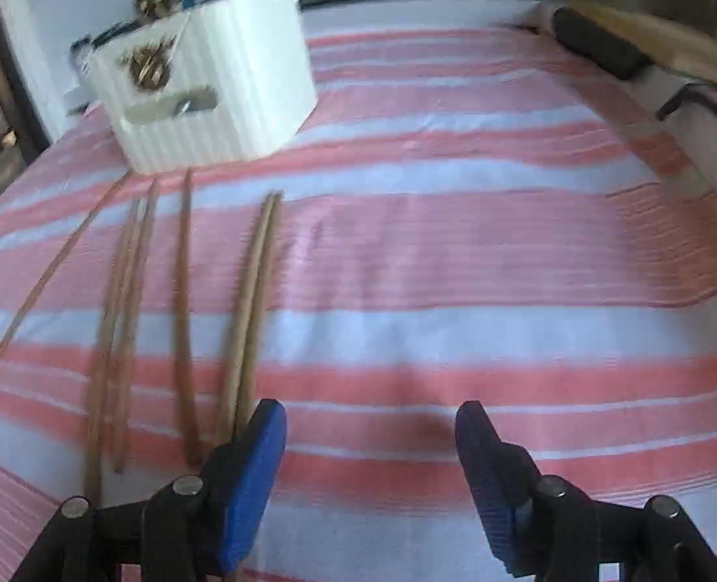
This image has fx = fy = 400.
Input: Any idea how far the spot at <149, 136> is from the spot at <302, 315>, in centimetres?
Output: 22.5 cm
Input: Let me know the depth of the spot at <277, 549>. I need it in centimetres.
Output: About 10.6 cm.
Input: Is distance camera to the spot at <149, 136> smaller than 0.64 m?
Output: yes
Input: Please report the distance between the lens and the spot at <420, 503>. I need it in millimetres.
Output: I'd say 112 mm.
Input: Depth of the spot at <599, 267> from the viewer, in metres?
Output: It's about 0.161 m away.
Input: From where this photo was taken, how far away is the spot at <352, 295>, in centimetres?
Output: Depth: 17.6 cm.
